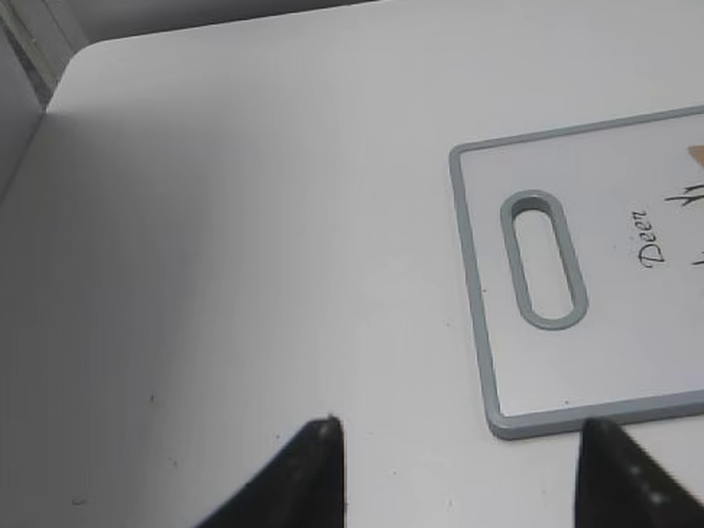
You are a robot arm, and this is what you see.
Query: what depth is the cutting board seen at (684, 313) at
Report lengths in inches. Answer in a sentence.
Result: It's roughly 15.4 in from the lens.
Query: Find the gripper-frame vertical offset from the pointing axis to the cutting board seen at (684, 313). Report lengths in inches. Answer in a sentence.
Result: Move 3.1 in down.
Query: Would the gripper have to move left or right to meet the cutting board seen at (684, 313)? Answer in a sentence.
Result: Pretty sure it's right.
